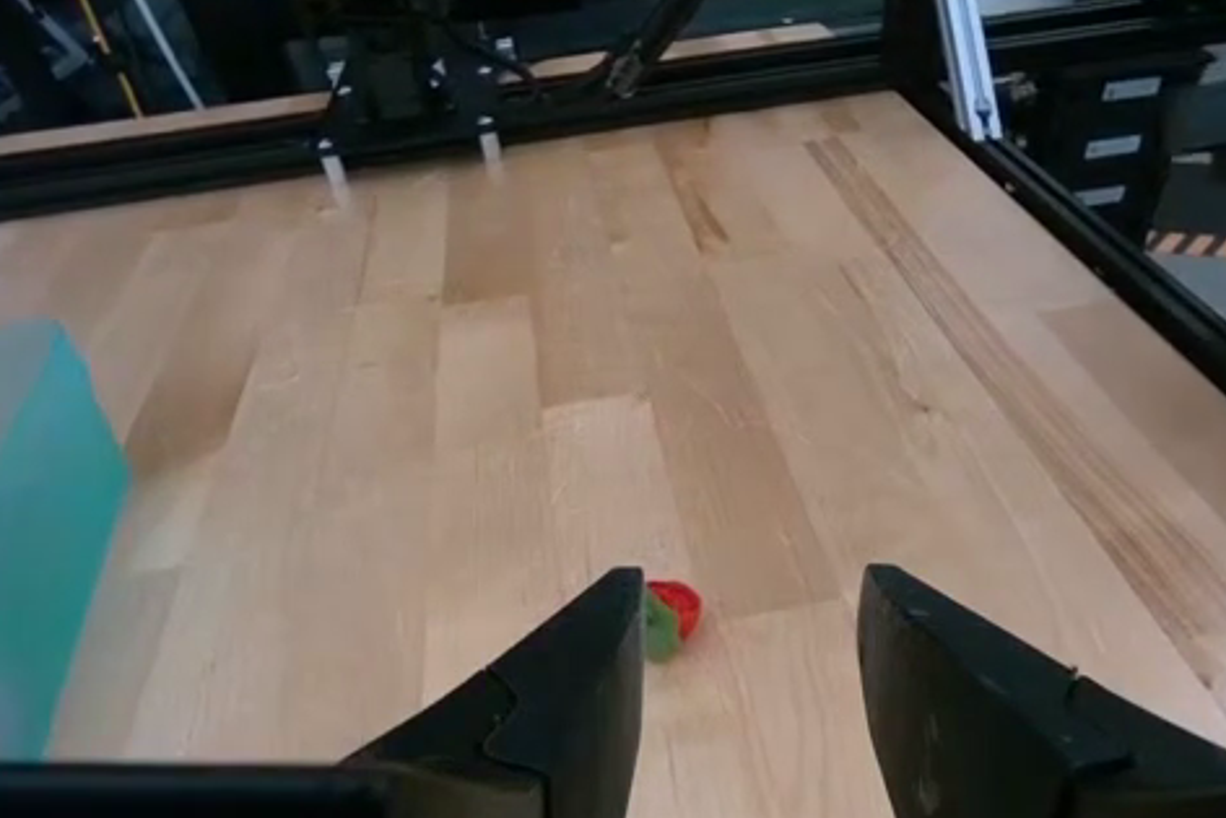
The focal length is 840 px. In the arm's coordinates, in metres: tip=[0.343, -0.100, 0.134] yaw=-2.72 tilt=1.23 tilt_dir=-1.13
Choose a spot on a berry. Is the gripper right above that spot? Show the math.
Berry: at (668, 611)
Going straight down, the gripper lands: below the picture
Offset right in the picture ≈ -0.022 m
Offset up in the picture ≈ 0.100 m
Picture right, in the arm's axes = (cos(yaw), sin(yaw)) = (cos(-2.72), sin(-2.72)) = (-0.912, -0.409)
Picture up, in the arm's axes = (-sin(yaw), cos(yaw)) = (0.409, -0.912)
Move = offset right · picture right + offset up · picture up = -0.022 · (-0.912, -0.409) + 0.100 · (0.409, -0.912) = (0.061, -0.082) m
Goal = tip + move = (0.343, -0.100) + (0.061, -0.082) = (0.404, -0.182) m
Length of the move = √(0.061² + (-0.082)²) = 0.102 m
Lined up (within 0.02 m)? 0.102 ≥ 0.02, so no
